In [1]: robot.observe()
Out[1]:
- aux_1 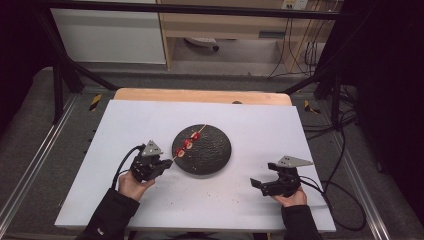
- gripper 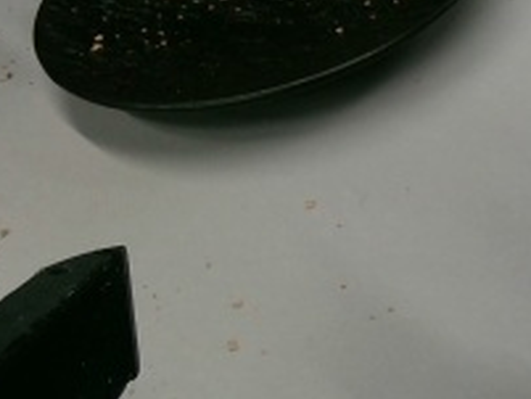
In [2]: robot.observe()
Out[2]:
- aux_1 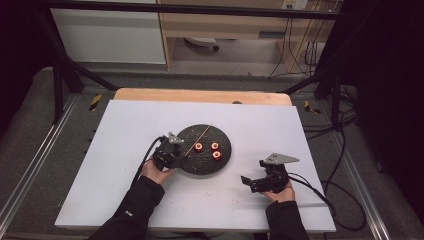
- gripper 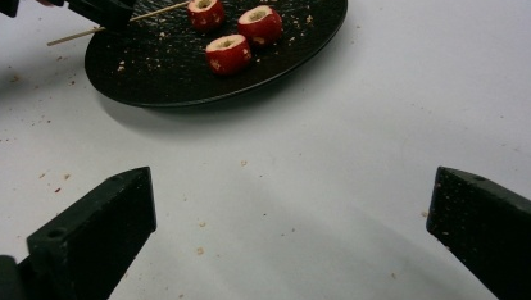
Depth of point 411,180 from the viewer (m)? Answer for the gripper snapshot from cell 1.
about 0.18 metres
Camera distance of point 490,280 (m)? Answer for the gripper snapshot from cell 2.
about 0.07 metres
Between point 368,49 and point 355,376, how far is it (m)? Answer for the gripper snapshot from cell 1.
about 0.11 metres
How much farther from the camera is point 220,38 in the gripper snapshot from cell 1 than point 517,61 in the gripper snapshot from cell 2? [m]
0.08 metres
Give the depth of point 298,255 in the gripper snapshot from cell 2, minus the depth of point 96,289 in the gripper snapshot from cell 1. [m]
0.04 metres
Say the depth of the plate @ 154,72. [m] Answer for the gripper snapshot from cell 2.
about 0.21 metres
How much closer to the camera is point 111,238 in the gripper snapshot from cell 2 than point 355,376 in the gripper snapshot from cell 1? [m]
0.08 metres
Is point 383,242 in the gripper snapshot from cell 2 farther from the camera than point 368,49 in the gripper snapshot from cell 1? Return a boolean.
false
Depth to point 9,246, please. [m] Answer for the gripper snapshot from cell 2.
about 0.15 metres
